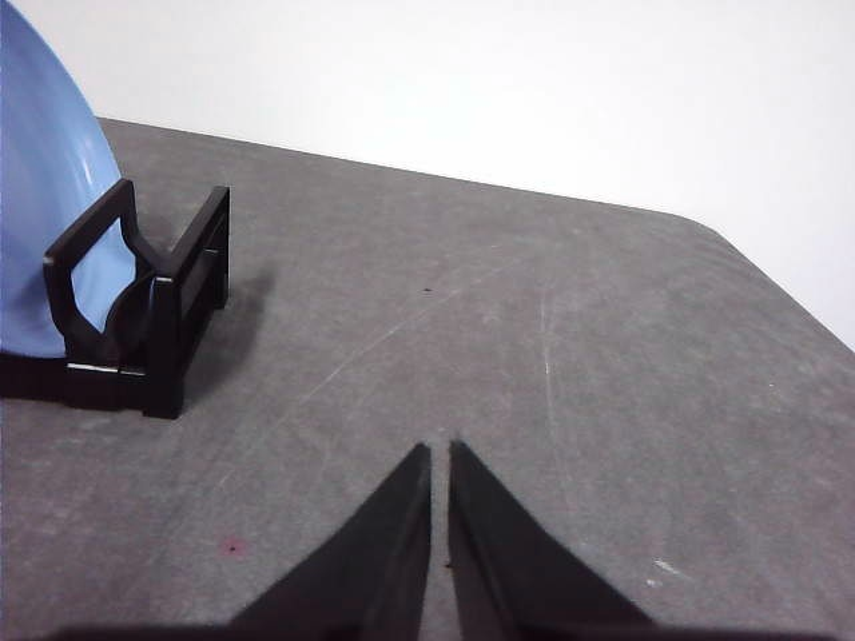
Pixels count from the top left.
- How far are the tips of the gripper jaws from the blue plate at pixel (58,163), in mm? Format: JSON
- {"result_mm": 338}
